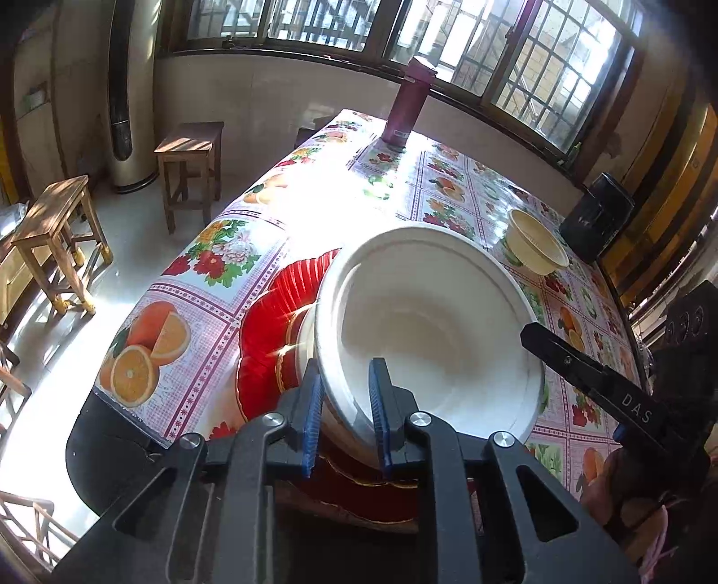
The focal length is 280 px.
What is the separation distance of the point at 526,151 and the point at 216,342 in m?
1.559

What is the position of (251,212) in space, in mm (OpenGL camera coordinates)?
(-102, 90, -281)

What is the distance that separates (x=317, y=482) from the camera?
125mm

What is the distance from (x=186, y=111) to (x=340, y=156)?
1.569 m

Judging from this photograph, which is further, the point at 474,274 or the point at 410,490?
the point at 474,274

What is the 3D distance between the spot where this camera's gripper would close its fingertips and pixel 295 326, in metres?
0.065

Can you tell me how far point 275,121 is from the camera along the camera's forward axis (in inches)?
50.65

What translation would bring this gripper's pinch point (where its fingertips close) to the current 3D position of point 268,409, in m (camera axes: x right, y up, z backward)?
(-0.043, -0.030, -0.011)

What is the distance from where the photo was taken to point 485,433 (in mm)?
132

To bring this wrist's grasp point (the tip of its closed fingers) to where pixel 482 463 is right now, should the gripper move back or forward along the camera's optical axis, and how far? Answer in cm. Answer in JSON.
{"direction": "back", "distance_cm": 6.9}

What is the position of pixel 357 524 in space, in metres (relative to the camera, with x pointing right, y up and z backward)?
(0.008, -0.152, -0.137)

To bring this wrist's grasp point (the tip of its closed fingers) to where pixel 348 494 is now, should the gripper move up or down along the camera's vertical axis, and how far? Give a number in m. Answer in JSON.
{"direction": "down", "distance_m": 0.075}

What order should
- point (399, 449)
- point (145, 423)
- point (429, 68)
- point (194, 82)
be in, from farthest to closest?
point (194, 82) → point (429, 68) → point (145, 423) → point (399, 449)

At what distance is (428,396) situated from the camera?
16.3 cm

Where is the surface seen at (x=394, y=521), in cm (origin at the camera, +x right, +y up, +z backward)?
(2.6, -11.8, -10.7)

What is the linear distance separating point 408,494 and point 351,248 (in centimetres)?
15.0

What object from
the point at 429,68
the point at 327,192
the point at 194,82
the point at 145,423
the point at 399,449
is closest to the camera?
the point at 399,449

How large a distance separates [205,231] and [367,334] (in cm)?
21.2

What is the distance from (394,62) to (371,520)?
1.601 m

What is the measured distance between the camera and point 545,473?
0.048 m

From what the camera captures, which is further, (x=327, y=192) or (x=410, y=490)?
(x=327, y=192)

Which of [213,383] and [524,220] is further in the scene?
[524,220]

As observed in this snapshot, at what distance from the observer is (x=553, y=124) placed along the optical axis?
1064 mm

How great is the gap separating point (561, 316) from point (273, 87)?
5.138 feet

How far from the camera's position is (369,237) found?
0.146 m

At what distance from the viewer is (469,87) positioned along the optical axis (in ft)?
3.452

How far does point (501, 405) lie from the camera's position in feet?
0.470
